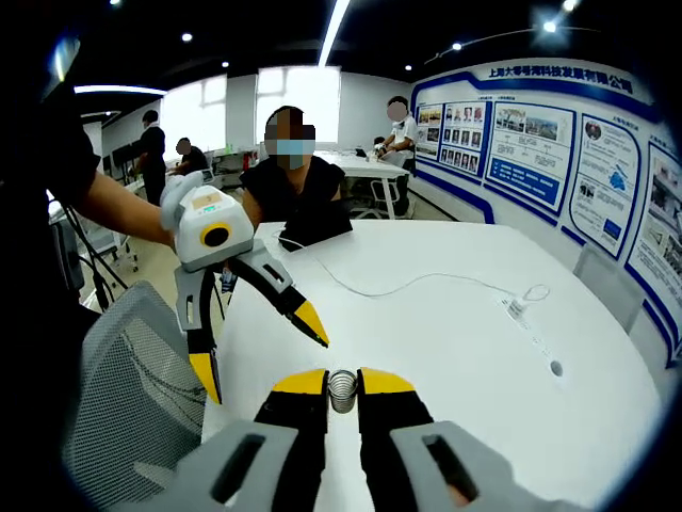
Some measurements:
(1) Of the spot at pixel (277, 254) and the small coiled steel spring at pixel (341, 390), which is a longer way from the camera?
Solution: The spot at pixel (277, 254).
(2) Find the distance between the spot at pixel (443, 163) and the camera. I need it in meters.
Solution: 3.11 m.
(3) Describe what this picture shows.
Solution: A gripper with yellow-tipped jaws holds a small metal coil over a white table in an office, with a second gripper held at the left, several people in the background and blue-and-white display panels on the right wall.
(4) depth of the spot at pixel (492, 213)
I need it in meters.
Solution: 2.28 m.
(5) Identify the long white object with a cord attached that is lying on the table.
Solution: It looks like a white power strip with its cord.
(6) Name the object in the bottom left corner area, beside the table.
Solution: It is a chair with a grey mesh back.
